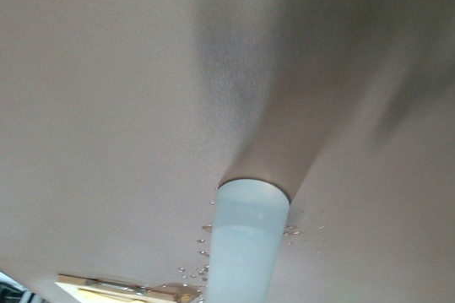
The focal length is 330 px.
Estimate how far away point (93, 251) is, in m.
0.504
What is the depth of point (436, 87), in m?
0.190
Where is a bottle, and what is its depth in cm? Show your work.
Pixel: (242, 275)
Endpoints: (207, 286), (267, 296)
Span in pixels = √((267 − 207)² + (296 − 286)²) = 61 px
Real span ≈ 4.9 cm
Depth = focal length × real span ÷ span in pixels = 330 × 4.9 ÷ 61 = 26.5 cm
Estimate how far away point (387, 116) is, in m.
0.213
